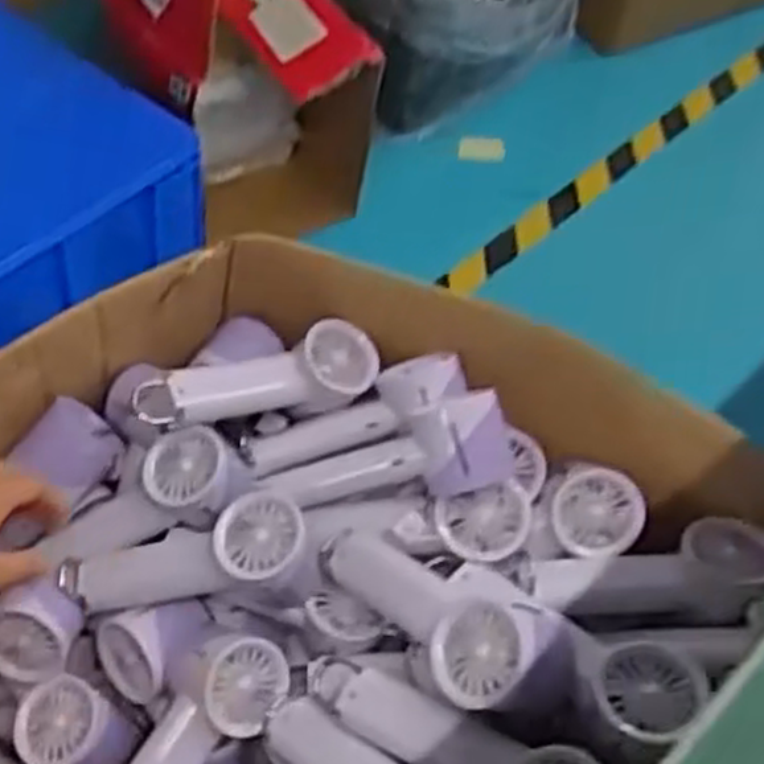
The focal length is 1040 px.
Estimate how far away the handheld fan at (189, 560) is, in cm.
73.3
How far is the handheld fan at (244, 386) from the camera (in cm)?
78.2
